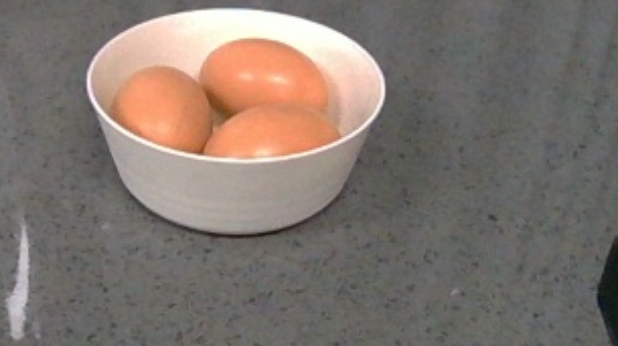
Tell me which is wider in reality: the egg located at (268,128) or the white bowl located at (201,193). white bowl
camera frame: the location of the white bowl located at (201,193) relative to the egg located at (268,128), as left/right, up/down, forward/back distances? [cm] left: 2.5, then down: 2.3, then back: 0.6
